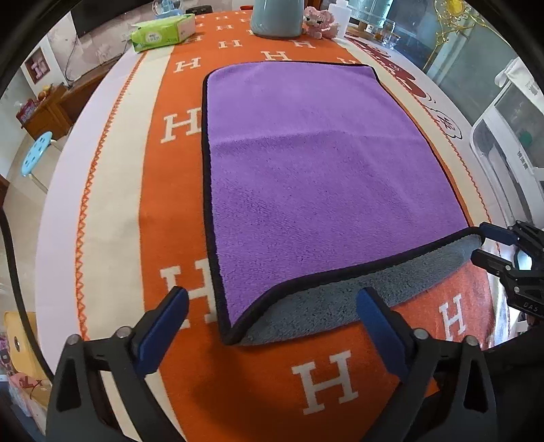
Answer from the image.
1. How far does the spot at pixel (356, 373) lie from the point of view of this shot, in inches?
About 4.9 in.
2. How far does the spot at pixel (218, 343) lie from the point of view of this shot, in inches?
About 5.0 in.
3. How far does the towel at (323, 170) lie from the point of view of this shot, in inches?
About 7.0 in.
4. How far does the orange runner at (177, 238) lie from the point of view of this shot, in inches?
About 6.0 in.
